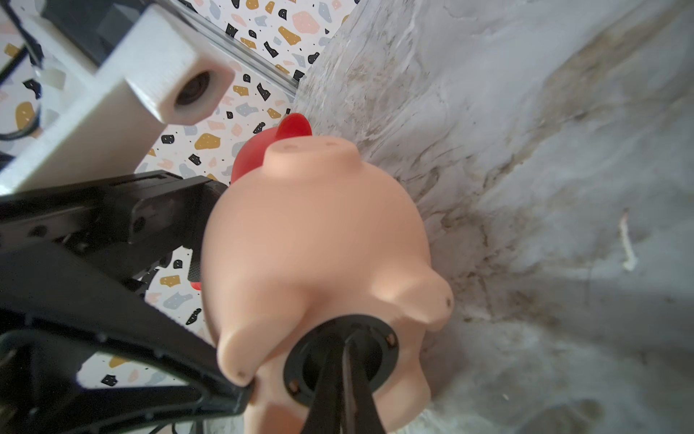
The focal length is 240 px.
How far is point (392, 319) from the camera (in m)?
0.083
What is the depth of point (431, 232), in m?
0.144
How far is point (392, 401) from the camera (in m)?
0.096
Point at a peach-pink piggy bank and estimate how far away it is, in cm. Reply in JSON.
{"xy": [315, 240], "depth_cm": 7.8}
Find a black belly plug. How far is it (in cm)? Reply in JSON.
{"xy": [296, 364], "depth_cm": 8.2}
